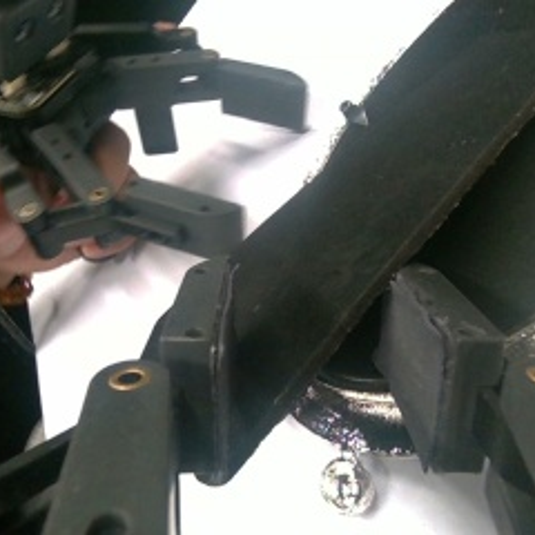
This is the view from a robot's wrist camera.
the small silver ornament near [348, 489] width estimate: 1.4 cm.
